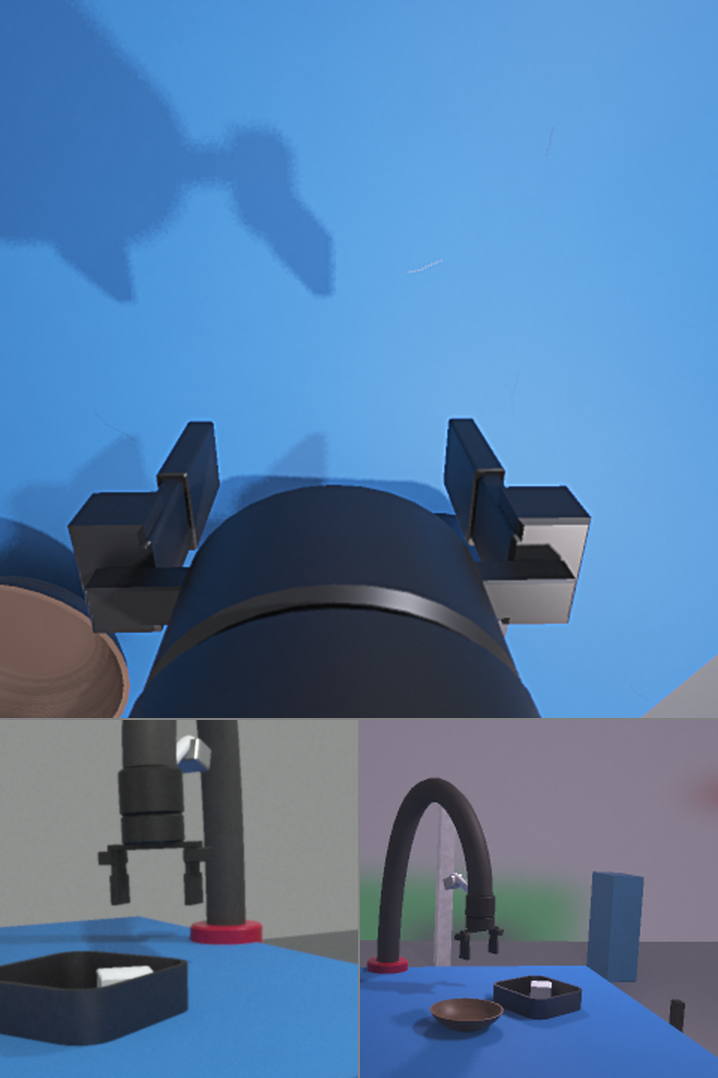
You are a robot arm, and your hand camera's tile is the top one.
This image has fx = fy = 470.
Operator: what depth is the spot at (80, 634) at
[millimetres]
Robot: 246 millimetres
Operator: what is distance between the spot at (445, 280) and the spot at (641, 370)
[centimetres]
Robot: 10.5 centimetres
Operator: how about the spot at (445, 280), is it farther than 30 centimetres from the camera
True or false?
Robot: false
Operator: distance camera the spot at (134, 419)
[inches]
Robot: 8.3 inches
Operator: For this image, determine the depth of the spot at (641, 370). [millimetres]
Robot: 225 millimetres
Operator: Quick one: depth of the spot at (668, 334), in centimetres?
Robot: 22.0 centimetres
